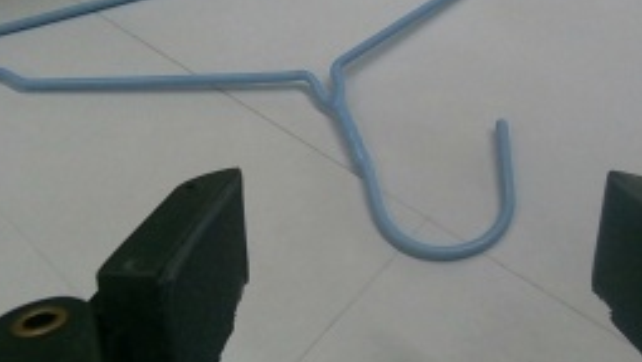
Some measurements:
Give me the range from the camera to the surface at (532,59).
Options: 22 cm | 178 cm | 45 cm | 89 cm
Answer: 22 cm
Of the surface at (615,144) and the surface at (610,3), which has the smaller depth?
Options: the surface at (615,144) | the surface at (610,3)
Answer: the surface at (615,144)
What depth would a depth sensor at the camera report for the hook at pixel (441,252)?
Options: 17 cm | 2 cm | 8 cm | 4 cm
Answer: 17 cm
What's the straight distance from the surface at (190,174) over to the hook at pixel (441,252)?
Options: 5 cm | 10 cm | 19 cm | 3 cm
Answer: 10 cm
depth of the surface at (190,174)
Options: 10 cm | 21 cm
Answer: 21 cm
